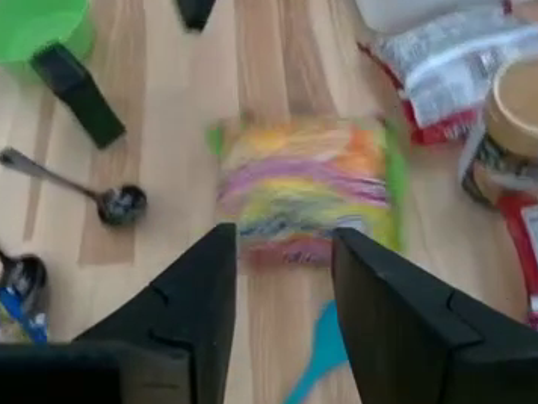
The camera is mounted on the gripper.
In standard image coordinates, is the x value of the packet located at column 440, row 61 less than half the image width?
no
Would you agree or disagree with calling it a mistake to say the packet located at column 440, row 61 is right of the gripper from the camera's view?
disagree
